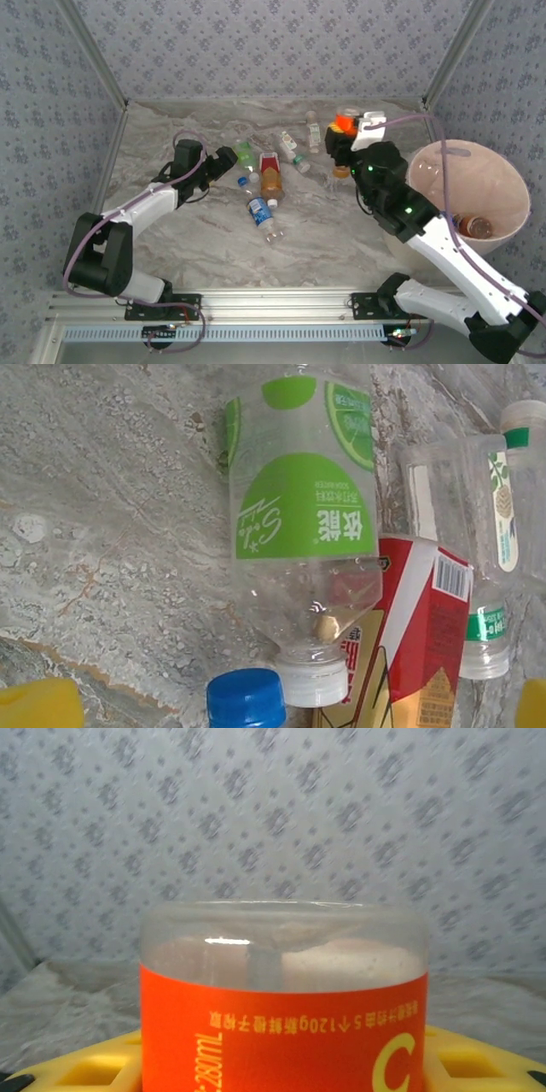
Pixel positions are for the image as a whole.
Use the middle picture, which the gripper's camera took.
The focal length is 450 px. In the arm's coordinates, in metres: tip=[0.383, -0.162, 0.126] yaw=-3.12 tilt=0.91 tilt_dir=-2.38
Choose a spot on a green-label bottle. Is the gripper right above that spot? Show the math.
Green-label bottle: at (304, 508)
Where the gripper would land: (105, 651)
Offset right in the image ≈ 0.054 m
Offset up in the image ≈ 0.055 m
Image right, in the arm's axes = (cos(yaw), sin(yaw)) = (cos(-3.12), sin(-3.12)) = (-1.000, -0.022)
Image up, in the arm's axes = (-sin(yaw), cos(yaw)) = (0.022, -1.000)
Move = offset right · image right + offset up · image up = 0.054 · (-1.000, -0.022) + 0.055 · (0.022, -1.000) = (-0.053, -0.056) m
Goal = tip + move = (0.383, -0.162) + (-0.053, -0.056) = (0.330, -0.218) m
Length of the move = √((-0.053)² + (-0.056)²) = 0.077 m
Lined up (within 0.02 m)? 0.077 ≥ 0.02, so no
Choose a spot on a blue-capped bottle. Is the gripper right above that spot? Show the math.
Blue-capped bottle: at (247, 718)
Where the gripper would land: (105, 651)
Offset right in the image ≈ 0.036 m
Offset up in the image ≈ -0.023 m
Image right, in the arm's axes = (cos(yaw), sin(yaw)) = (cos(-3.12), sin(-3.12)) = (-1.000, -0.022)
Image up, in the arm's axes = (-sin(yaw), cos(yaw)) = (0.022, -1.000)
Move = offset right · image right + offset up · image up = 0.036 · (-1.000, -0.022) + (-0.023) · (0.022, -1.000) = (-0.037, 0.022) m
Goal = tip + move = (0.383, -0.162) + (-0.037, 0.022) = (0.346, -0.140) m
Length of the move = √((-0.037)² + 0.022²) = 0.043 m
Lined up (within 0.02 m)? 0.043 ≥ 0.02, so no
